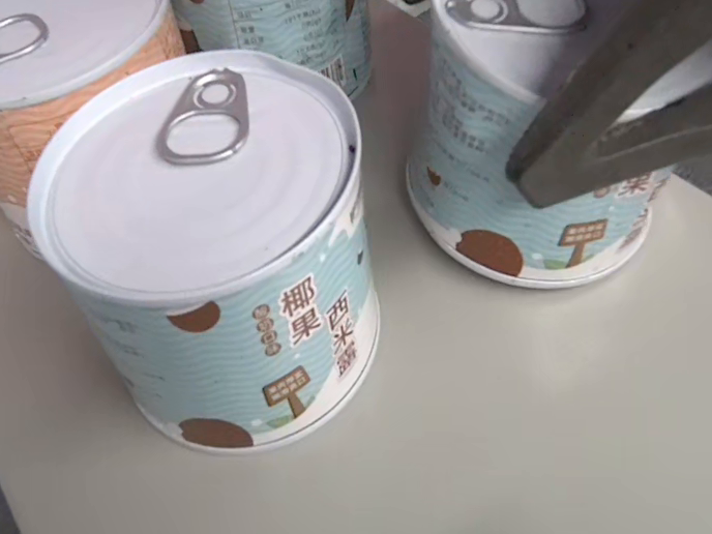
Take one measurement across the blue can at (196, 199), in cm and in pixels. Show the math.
Physical size ~ 9.4 cm
Opposite edges: (184, 59), (219, 451)
Size in pixels = sqrt((219 - 184)**2 + (451 - 59)**2) = 394 px
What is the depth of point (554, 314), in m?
0.195
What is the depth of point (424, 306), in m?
0.202
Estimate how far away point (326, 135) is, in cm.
15.9
